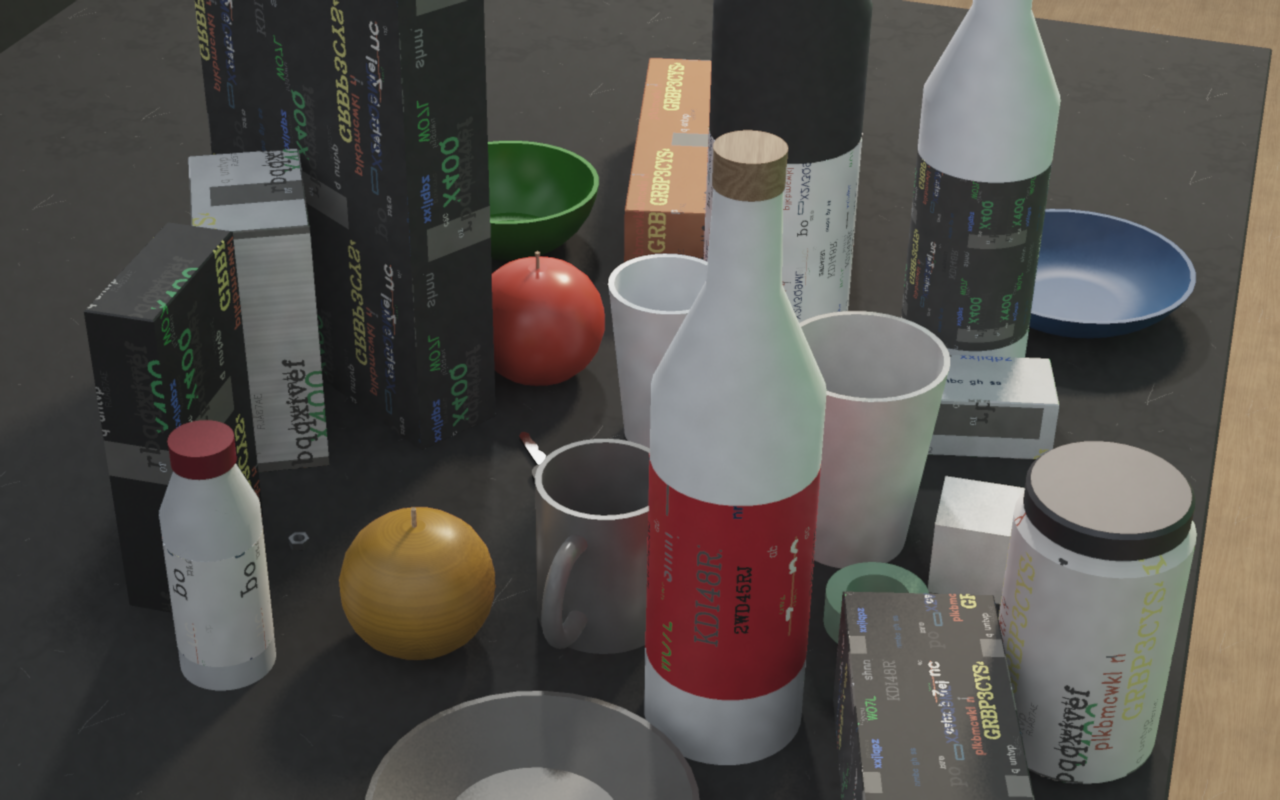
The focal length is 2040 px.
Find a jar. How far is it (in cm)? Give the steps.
Pixel: (1094, 605)
Edge pixels: (1054, 779), (1121, 444)
Apparent size = sqrt((1121 - 1054)^2 + (779 - 444)^2) = 342 px
Physical size: about 15.8 cm
Distance from the camera = focal length * physical size / apparent size = 2040 * 15.8 / 342 = 94.2 cm
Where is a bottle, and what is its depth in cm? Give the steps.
Pixel: (215, 561)
Edge pixels: (165, 561), (264, 548)
Apparent size = sqrt((264 - 165)^2 + (561 - 548)^2) = 100 px
Physical size: about 4.6 cm
Distance from the camera = focal length * physical size / apparent size = 2040 * 4.6 / 100 = 93.8 cm
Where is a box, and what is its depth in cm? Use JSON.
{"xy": [167, 381], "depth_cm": 96.6}
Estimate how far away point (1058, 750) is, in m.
0.931
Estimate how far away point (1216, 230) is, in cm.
140.3
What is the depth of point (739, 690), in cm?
92.9
